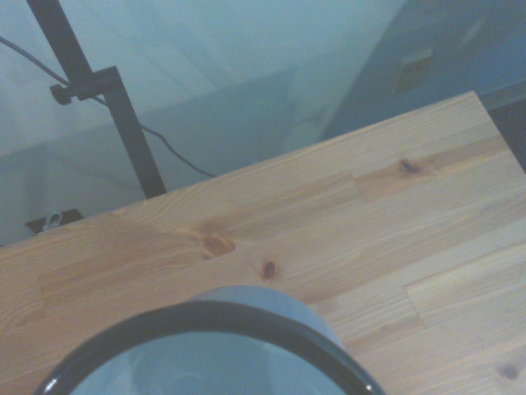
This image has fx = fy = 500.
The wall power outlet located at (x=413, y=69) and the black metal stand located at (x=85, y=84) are 78.6 centimetres apart.
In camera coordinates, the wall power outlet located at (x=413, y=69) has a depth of 110.0 centimetres.
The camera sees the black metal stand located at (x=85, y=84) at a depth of 53.8 centimetres.
